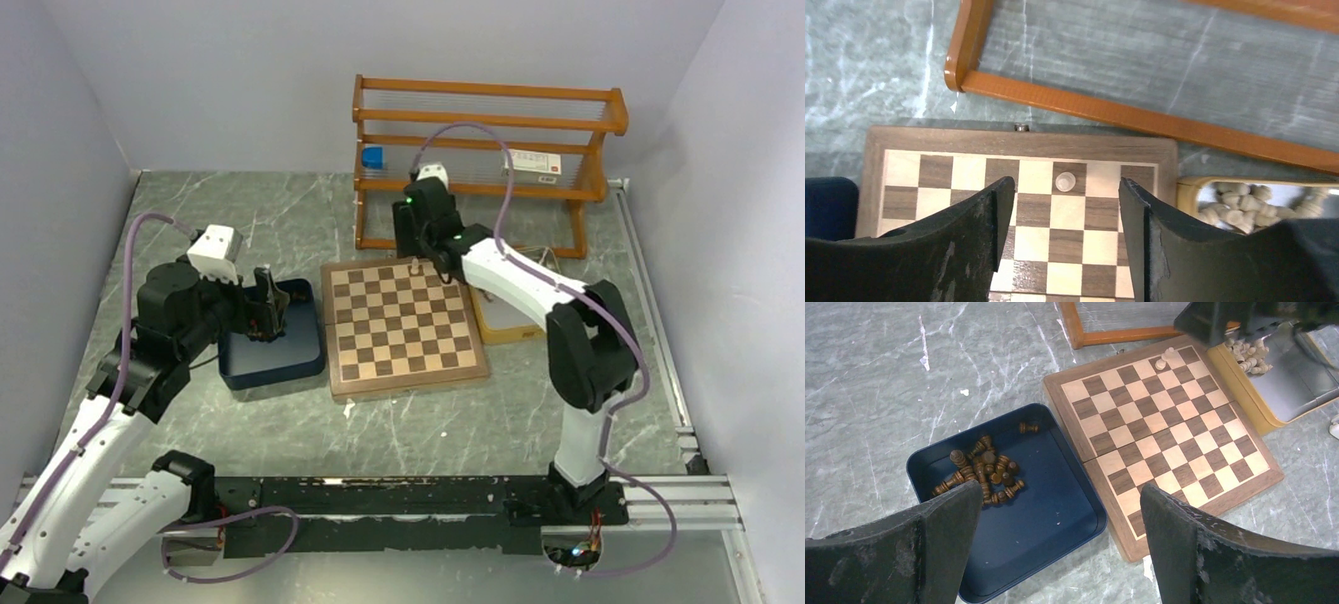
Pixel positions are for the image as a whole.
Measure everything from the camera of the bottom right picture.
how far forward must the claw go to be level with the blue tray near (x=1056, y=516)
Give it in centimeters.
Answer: Only counting the approach direction, the blue tray near (x=1056, y=516) is forward of the fingertip plane by 8.7 centimeters.
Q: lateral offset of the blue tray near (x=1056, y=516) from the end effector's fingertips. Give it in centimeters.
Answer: To be in line with the blue tray near (x=1056, y=516), the fingertips should slide 1.4 centimeters to the left.
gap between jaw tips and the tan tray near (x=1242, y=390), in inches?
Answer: Distance from the claw tips to the tan tray near (x=1242, y=390) is estimated at 16.5 inches.
